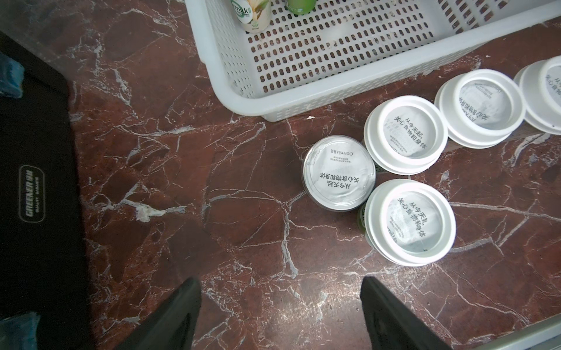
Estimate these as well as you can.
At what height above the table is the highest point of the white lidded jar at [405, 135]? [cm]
8.0 cm
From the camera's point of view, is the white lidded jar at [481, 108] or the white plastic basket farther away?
The white plastic basket
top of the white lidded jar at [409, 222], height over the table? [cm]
8.1 cm
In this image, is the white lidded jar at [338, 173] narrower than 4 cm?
No
